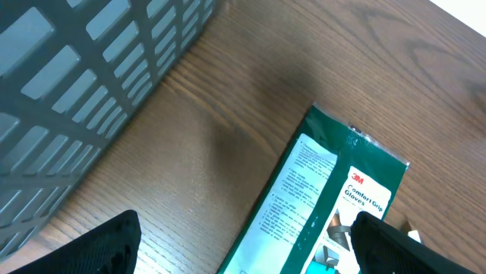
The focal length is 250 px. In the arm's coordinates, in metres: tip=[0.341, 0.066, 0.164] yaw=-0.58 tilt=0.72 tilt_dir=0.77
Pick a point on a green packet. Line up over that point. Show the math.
Green packet: at (336, 176)
Where the gripper would land: (211, 208)
Error right in the picture ~ 0.139 m
Error up in the picture ~ 0.036 m
Picture right, in the arm's axes = (cos(yaw), sin(yaw)) = (cos(-0.58), sin(-0.58)) = (0.836, -0.548)
Picture up, in the arm's axes = (-sin(yaw), cos(yaw)) = (0.548, 0.836)
Move = error right * picture right + error up * picture up = 0.139 * (0.836, -0.548) + 0.036 * (0.548, 0.836) = (0.136, -0.046) m
Target = tip + move = (0.341, 0.066) + (0.136, -0.046) = (0.477, 0.020) m
Distance to move = sqrt(0.136**2 + (-0.046)**2) = 0.144 m
Lined up before the move (within 0.02 m)? 0.144 >= 0.02, so no
